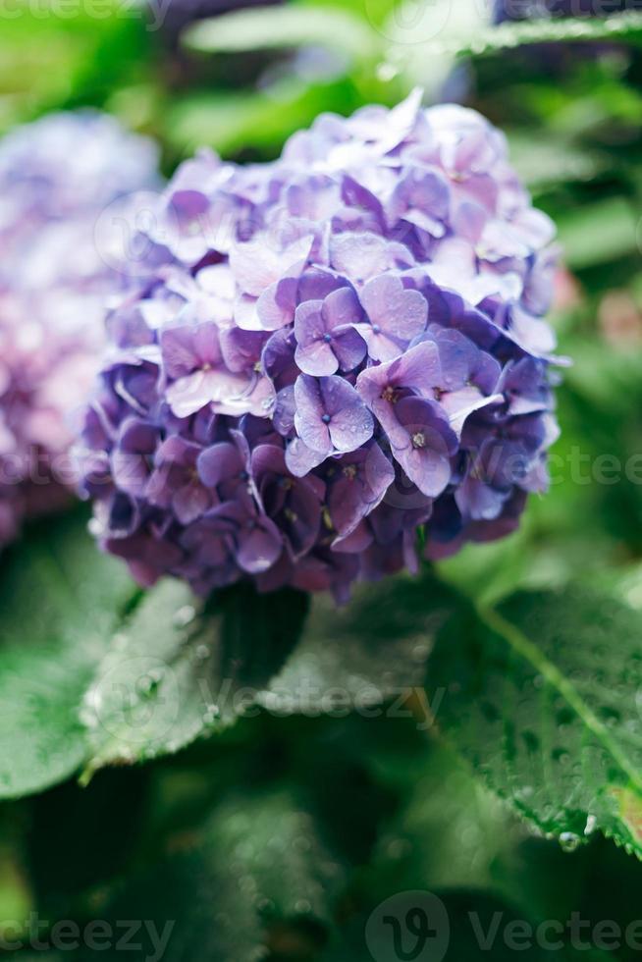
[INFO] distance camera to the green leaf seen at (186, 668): 427 mm
